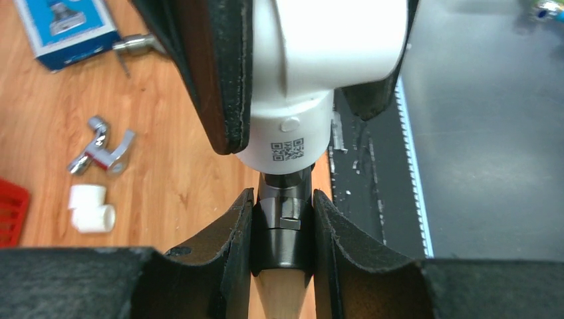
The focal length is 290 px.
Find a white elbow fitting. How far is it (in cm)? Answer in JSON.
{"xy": [92, 219], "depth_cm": 34.3}
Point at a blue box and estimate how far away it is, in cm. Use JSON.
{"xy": [71, 30], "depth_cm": 41.5}
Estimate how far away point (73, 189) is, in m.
0.347
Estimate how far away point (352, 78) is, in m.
0.073
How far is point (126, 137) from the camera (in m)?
0.375
